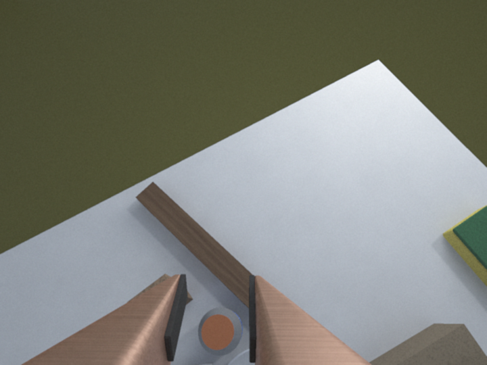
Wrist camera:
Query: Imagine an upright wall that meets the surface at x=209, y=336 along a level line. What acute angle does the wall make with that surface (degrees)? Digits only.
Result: 90
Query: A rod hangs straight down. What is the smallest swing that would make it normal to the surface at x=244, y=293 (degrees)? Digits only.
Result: 0
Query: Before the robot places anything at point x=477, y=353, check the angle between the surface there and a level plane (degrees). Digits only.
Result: 0
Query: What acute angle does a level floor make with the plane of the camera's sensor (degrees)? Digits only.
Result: 23
